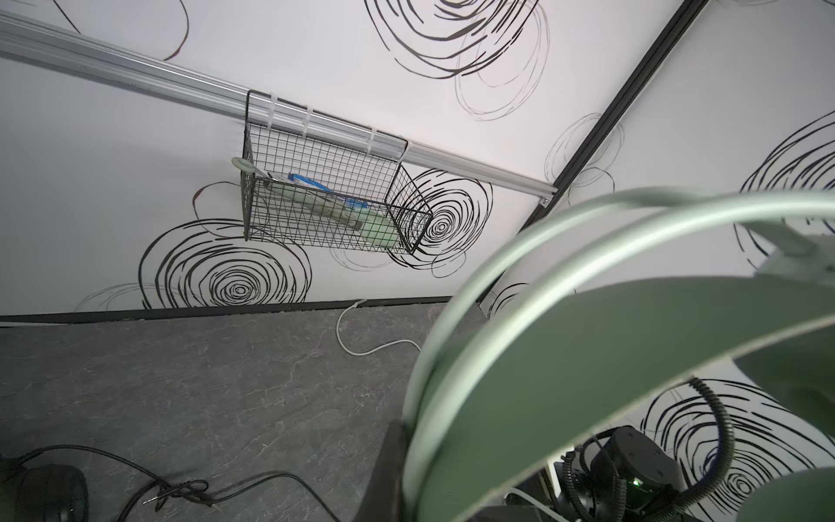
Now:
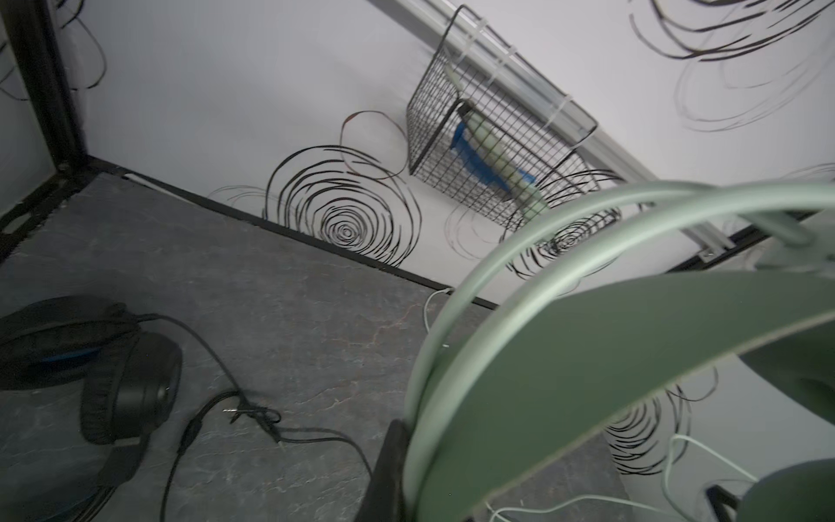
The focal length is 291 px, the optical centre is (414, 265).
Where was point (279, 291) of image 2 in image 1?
[181, 372]
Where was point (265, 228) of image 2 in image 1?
[150, 318]
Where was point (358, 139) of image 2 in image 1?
[214, 209]
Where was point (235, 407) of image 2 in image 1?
[155, 495]
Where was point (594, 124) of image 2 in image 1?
[405, 142]
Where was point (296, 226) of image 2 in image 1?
[185, 303]
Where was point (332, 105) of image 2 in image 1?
[174, 189]
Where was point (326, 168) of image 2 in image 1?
[193, 243]
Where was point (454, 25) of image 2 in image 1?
[250, 105]
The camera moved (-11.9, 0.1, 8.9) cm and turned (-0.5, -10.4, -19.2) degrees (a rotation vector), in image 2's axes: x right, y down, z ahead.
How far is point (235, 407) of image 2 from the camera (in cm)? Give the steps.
Same point in image 1: (155, 495)
Lens distortion: small, but non-square pixels can throw off triangulation
Depth: about 37.5 cm
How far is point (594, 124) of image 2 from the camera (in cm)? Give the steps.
Same point in image 1: (405, 142)
Lens distortion: small, but non-square pixels can throw off triangulation
Depth: about 43.4 cm
